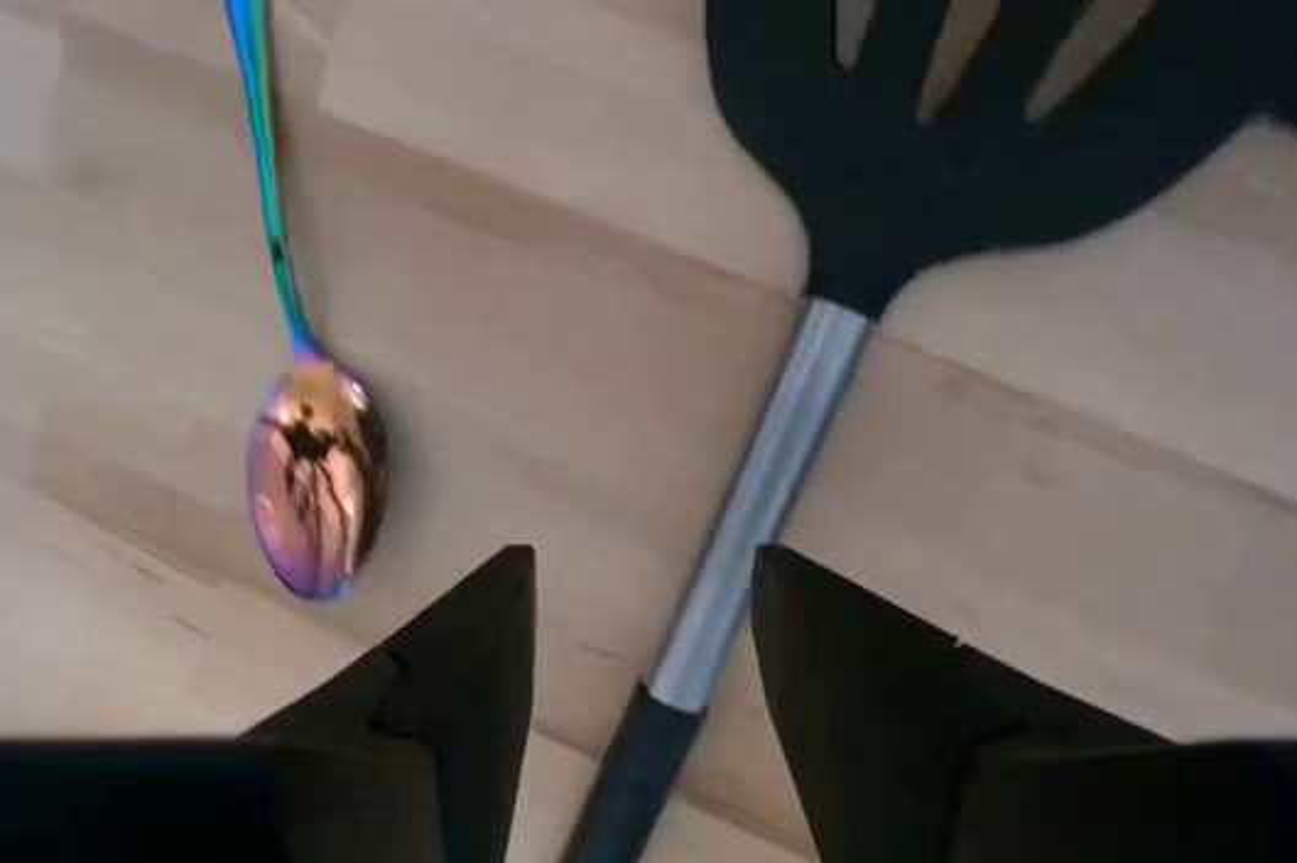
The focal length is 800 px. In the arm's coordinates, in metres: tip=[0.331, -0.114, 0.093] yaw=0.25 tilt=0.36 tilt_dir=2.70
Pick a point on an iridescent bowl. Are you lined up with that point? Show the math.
Iridescent bowl: pixel (312, 479)
Where the gripper would land: (724, 475)
Gap right in the picture ≈ -0.103 m
Gap up in the picture ≈ 0.000 m
Picture right, in the arm's axes = (cos(yaw), sin(yaw)) = (cos(0.25), sin(0.25)) = (0.969, 0.247)
Picture up, in the arm's axes = (-sin(yaw), cos(yaw)) = (-0.247, 0.969)
Move = gap right · picture right + gap up · picture up = -0.103 · (0.969, 0.247) + 0.000 · (-0.247, 0.969) = (-0.100, -0.025) m
Goal = tip + move = (0.331, -0.114) + (-0.100, -0.025) = (0.231, -0.139) m
Length of the move = √((-0.100)² + (-0.025)²) = 0.103 m
Lined up (within 0.02 m)? 0.103 ≥ 0.02, so no
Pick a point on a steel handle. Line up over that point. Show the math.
Steel handle: pixel (746, 518)
Where the gripper would land: (724, 475)
Gap right in the picture ≈ 0.006 m
Gap up in the picture ≈ -0.009 m
Picture right, in the arm's axes = (cos(yaw), sin(yaw)) = (cos(0.25), sin(0.25)) = (0.969, 0.247)
Picture up, in the arm's axes = (-sin(yaw), cos(yaw)) = (-0.247, 0.969)
Move = gap right · picture right + gap up · picture up = 0.006 · (0.969, 0.247) + (-0.009) · (-0.247, 0.969) = (0.008, -0.007) m
Goal = tip + move = (0.331, -0.114) + (0.008, -0.007) = (0.339, -0.121) m
Length of the move = √(0.008² + (-0.007)²) = 0.011 m
Lined up before moving (within 0.02 m)? 0.011 < 0.02, so yes
